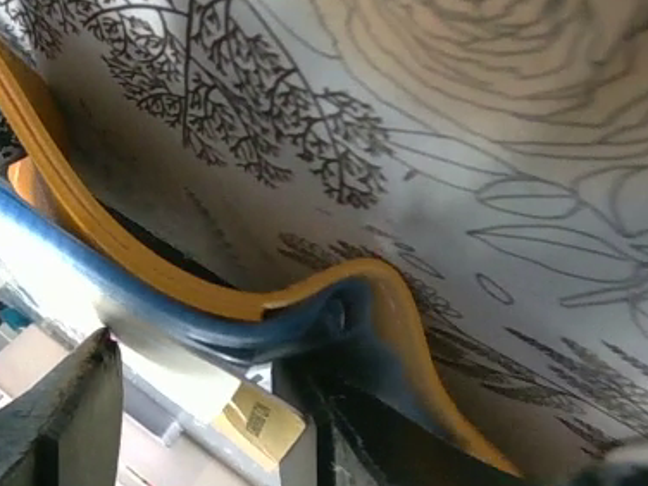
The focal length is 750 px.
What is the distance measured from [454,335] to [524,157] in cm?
4.7

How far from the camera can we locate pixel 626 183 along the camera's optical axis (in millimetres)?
65

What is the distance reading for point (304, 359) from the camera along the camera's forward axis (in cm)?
12.0

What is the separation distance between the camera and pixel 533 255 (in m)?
0.082

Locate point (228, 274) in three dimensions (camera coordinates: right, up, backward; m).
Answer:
(-0.020, -0.007, -0.156)

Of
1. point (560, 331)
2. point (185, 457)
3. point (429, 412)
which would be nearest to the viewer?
point (560, 331)

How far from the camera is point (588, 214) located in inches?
2.80

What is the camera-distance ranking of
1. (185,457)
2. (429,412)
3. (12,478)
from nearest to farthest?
(12,478) → (429,412) → (185,457)

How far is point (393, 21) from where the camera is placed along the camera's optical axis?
0.065 meters

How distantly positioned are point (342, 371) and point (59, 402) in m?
0.043

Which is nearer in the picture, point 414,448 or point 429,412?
point 414,448

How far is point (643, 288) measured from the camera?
75 mm

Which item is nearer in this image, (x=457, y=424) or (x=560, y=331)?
(x=560, y=331)

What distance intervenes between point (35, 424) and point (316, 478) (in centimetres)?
3.6

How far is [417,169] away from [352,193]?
0.57 inches

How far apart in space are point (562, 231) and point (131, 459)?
1.743 ft

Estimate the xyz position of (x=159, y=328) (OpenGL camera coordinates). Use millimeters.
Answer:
(-26, -13, -115)

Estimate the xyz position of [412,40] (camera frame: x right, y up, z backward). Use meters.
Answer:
(0.007, 0.017, -0.066)

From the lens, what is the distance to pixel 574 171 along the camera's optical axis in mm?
68

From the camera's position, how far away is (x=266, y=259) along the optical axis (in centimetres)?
13.3

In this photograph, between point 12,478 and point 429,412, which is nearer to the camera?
point 12,478

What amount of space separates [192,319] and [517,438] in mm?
60

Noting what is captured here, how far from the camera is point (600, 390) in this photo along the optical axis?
0.323ft
